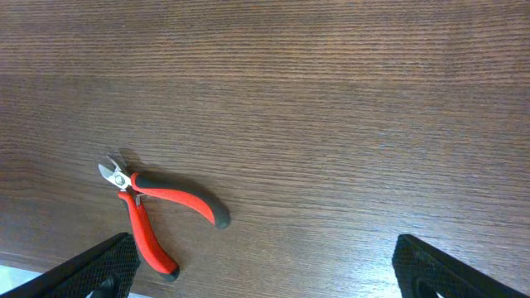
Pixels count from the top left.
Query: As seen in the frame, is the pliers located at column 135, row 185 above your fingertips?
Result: yes
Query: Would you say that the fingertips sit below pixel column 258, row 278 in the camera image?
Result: no
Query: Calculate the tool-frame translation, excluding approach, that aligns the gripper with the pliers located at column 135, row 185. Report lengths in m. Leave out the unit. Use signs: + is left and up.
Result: 0.097, -0.039
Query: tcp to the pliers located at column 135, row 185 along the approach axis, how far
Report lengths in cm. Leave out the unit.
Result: 10.1
